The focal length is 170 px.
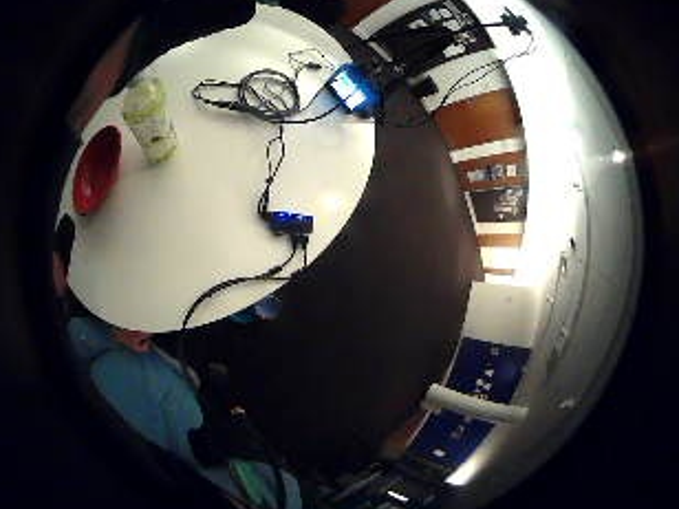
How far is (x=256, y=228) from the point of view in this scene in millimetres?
296

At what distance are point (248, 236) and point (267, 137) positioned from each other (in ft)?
0.72

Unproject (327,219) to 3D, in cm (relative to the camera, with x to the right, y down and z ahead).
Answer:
(-3.0, -8.6, 39.9)

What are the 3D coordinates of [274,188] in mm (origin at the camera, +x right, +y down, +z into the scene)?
(-134, -134, 311)

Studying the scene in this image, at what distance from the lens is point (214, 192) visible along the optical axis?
0.24 metres

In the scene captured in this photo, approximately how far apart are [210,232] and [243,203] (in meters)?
0.08

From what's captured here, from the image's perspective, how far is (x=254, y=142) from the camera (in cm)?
27.4

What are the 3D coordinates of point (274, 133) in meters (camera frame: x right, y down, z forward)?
(-0.147, -0.268, 0.298)

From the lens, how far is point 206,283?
23.8 cm

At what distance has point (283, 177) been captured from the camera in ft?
1.06

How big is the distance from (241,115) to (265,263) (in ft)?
1.06

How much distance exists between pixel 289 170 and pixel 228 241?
19.8cm

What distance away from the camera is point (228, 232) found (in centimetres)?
26.2

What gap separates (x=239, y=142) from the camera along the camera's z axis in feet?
0.84

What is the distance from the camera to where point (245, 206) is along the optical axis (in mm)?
279

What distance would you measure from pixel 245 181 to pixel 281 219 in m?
0.10

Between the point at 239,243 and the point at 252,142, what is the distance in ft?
0.69

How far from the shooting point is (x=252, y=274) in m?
0.29

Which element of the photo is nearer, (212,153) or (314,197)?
(212,153)
